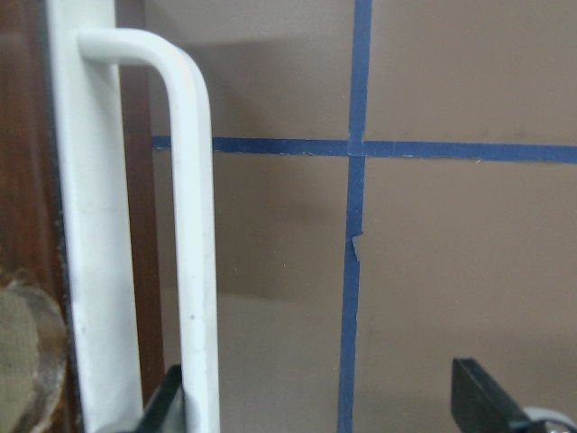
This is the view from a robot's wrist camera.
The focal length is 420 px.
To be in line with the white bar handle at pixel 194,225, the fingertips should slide 4.2 centimeters to the left.
